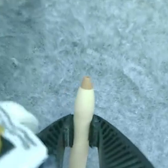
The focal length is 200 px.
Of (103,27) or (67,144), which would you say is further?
(103,27)

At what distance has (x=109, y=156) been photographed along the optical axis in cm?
9.3

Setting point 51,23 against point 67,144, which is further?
point 51,23

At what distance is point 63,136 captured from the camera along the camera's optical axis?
0.361 ft

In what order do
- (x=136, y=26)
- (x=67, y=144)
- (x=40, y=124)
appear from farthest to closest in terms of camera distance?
(x=40, y=124) → (x=136, y=26) → (x=67, y=144)

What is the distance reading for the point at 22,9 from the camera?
0.547 feet

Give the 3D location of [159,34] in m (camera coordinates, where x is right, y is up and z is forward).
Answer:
(0.061, 0.040, 0.162)

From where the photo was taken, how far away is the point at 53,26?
0.550 ft

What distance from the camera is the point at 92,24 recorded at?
0.540 feet

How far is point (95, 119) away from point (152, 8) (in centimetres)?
10.1

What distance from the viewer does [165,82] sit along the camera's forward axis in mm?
169

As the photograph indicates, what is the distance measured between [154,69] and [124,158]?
0.099 meters

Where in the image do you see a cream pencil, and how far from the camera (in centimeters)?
[84,103], 11.3 centimeters

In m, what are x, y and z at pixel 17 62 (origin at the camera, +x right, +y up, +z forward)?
(-0.057, 0.018, 0.177)

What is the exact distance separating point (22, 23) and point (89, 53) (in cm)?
6.1

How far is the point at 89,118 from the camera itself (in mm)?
119

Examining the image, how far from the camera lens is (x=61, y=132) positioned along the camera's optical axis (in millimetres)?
110

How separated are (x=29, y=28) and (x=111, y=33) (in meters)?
0.068
